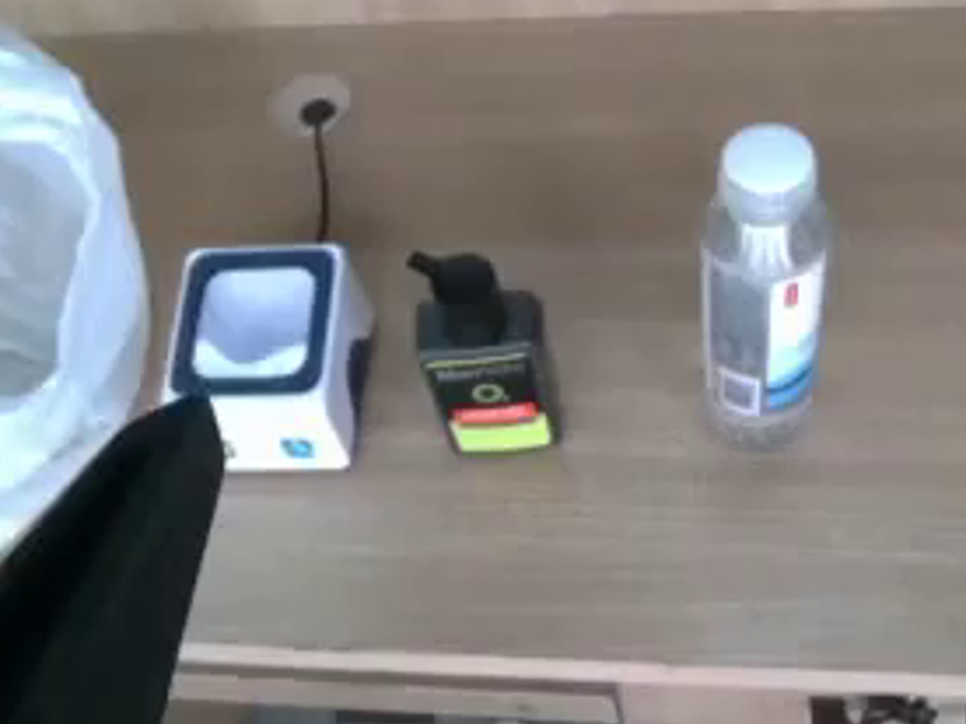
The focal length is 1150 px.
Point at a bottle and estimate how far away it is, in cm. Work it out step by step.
Position in the image: (764, 246)
Opposite edges: (705, 286), (824, 286)
Apparent span = 824 − 705 = 119 px
True span ≈ 5.1 cm
Depth = focal length × true span / apparent span = 1150 × 5.1 / 119 = 49.3 cm
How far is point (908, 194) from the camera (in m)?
0.688
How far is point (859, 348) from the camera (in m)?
0.643
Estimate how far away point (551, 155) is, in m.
0.728
